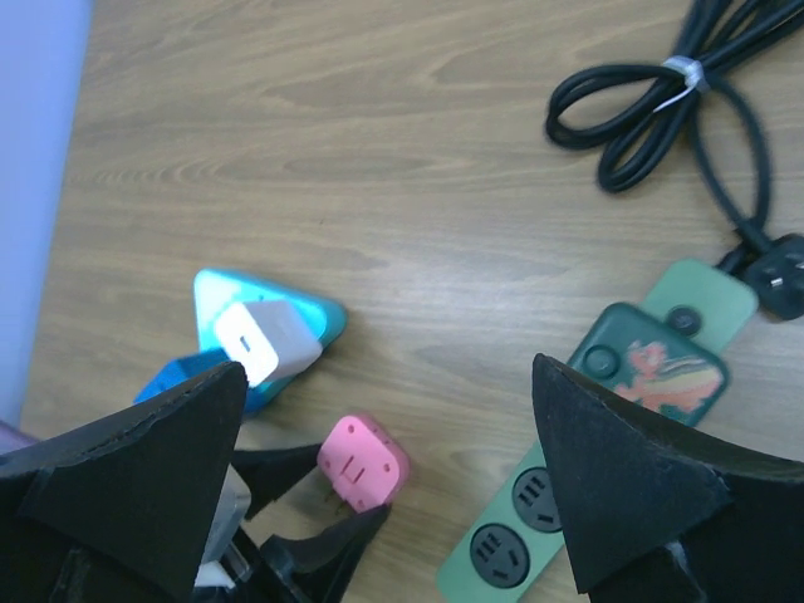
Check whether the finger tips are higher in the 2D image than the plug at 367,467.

yes

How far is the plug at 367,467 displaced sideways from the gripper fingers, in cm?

2.1 cm to the left

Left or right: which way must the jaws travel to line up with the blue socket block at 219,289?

left

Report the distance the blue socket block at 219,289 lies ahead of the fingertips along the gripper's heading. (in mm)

~191 mm

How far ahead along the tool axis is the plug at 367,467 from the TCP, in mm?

~58 mm

